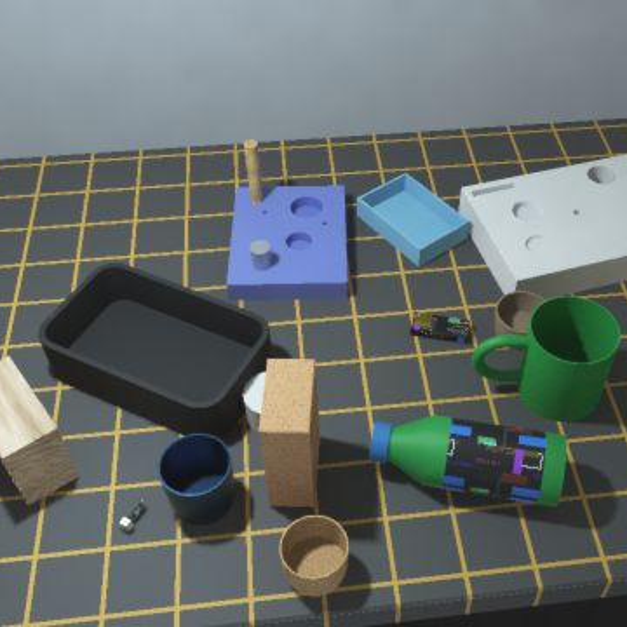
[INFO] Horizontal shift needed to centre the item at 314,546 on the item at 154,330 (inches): 9
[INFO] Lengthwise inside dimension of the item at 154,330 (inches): 6
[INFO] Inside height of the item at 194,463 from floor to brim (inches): 2
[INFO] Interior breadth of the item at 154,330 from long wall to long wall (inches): 4
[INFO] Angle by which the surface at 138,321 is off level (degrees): 0
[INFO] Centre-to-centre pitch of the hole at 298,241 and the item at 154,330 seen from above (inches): 7
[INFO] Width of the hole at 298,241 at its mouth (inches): 1
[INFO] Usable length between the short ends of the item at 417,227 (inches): 4
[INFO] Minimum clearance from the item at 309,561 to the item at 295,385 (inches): 1
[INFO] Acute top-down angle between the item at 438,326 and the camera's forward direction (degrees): 74
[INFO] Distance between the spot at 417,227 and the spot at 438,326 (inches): 5
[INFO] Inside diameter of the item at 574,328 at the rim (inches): 3
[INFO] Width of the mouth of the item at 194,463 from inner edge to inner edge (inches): 2
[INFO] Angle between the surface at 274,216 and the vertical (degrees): 89
